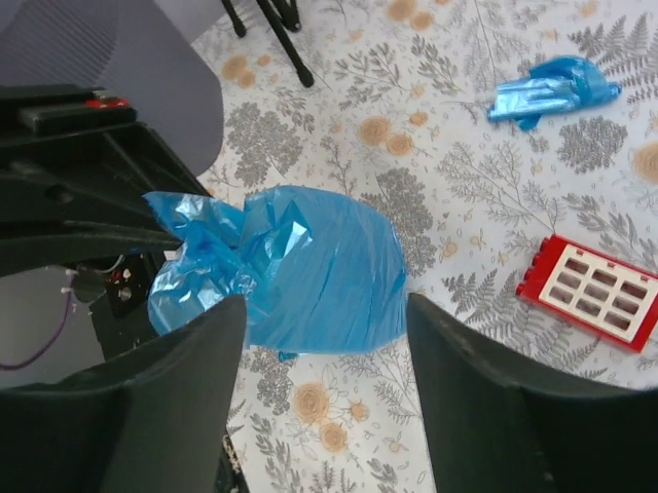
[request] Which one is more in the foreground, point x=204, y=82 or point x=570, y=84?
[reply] Point x=570, y=84.
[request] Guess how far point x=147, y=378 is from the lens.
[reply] Around 7.3 cm.
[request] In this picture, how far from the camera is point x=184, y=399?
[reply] Around 8.9 cm.
